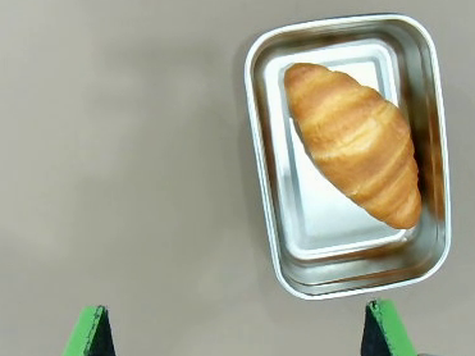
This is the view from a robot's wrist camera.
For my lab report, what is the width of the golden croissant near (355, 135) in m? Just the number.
0.068
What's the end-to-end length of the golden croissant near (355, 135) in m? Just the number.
0.120
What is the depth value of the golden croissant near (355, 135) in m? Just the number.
0.292
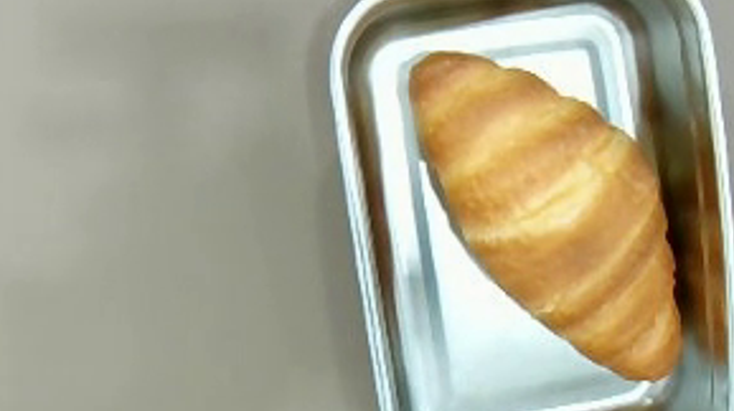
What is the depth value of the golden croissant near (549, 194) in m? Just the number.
0.292
